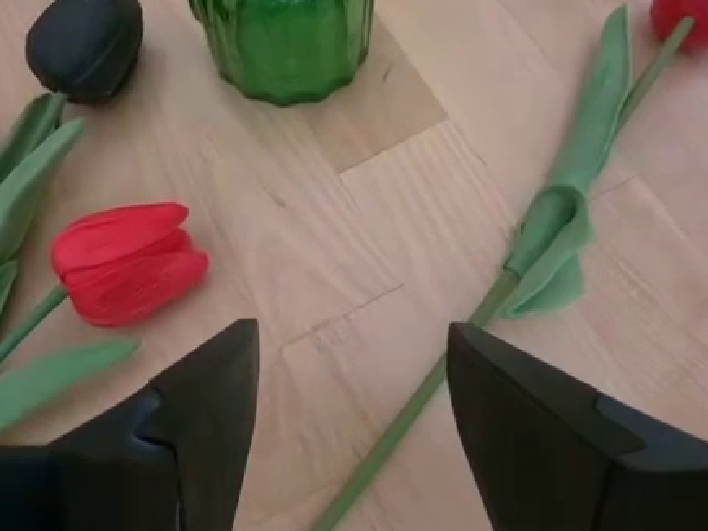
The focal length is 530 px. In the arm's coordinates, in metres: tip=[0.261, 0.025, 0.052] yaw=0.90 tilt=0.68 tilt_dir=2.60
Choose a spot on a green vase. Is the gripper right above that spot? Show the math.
Green vase: pixel (279, 18)
Where the gripper would land: (359, 366)
Error right in the picture ≈ -0.022 m
Error up in the picture ≈ 0.100 m
Picture right, in the arm's axes = (cos(yaw), sin(yaw)) = (cos(0.90), sin(0.90)) = (0.622, 0.783)
Picture up, in the arm's axes = (-sin(yaw), cos(yaw)) = (-0.783, 0.622)
Move = error right · picture right + error up · picture up = -0.022 · (0.622, 0.783) + 0.100 · (-0.783, 0.622) = (-0.092, 0.045) m
Target = tip + move = (0.261, 0.025) + (-0.092, 0.045) = (0.169, 0.070) m
Distance to move = √((-0.092)² + 0.045²) = 0.102 m
Lined up (within 0.02 m)? 0.102 ≥ 0.02, so no
